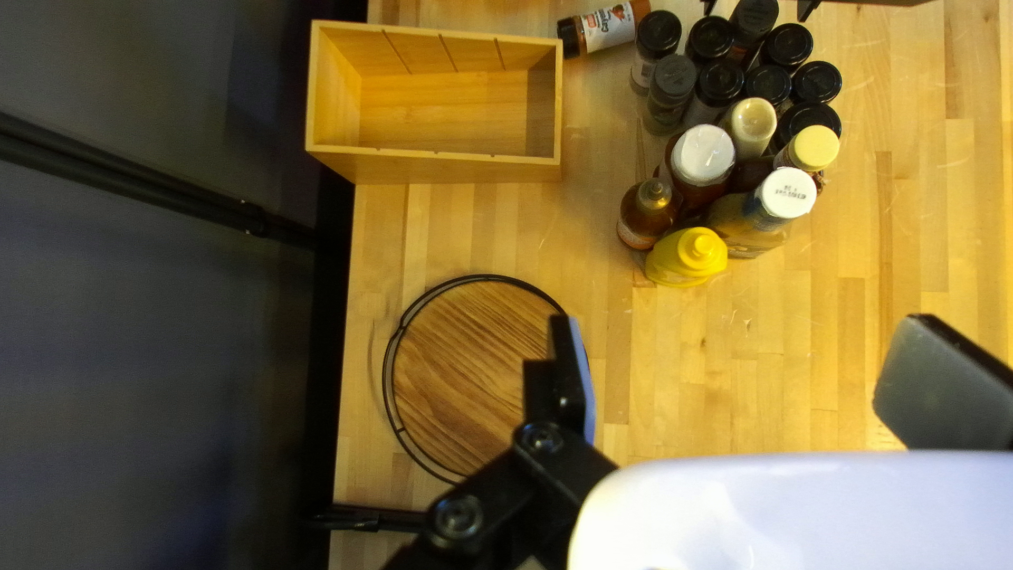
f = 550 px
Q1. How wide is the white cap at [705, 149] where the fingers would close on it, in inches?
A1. Edge to edge, the white cap at [705, 149] spans 2.3 inches.

